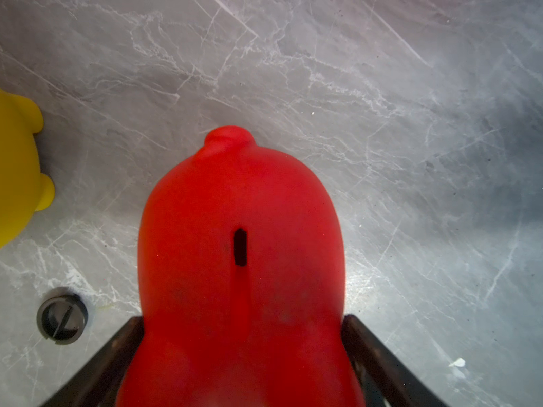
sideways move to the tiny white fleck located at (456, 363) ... right: 18 centimeters
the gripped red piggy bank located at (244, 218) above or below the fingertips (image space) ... above
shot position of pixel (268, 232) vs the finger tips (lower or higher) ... higher
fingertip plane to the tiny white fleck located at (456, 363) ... 5 centimeters
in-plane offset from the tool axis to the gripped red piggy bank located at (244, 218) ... left: 0 centimeters and up: 5 centimeters
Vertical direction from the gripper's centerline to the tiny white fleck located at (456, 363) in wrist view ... down
